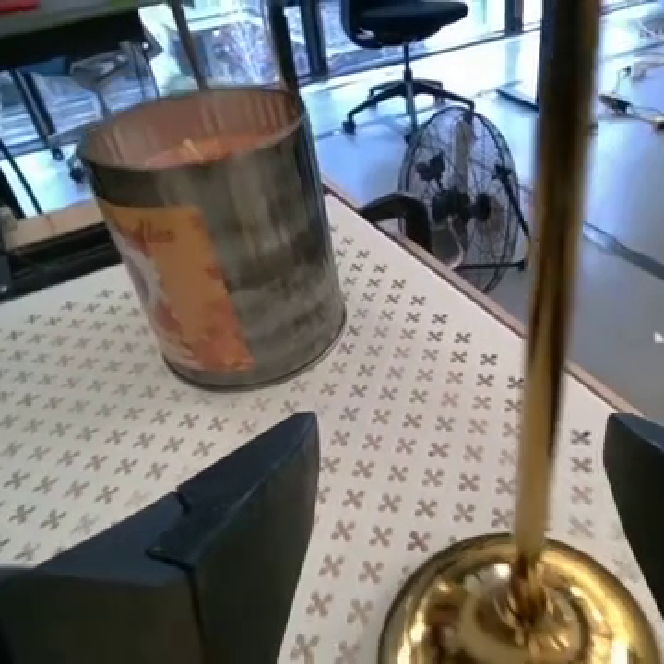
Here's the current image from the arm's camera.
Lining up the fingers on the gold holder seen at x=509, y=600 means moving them 1 centimetre right and 5 centimetres down.
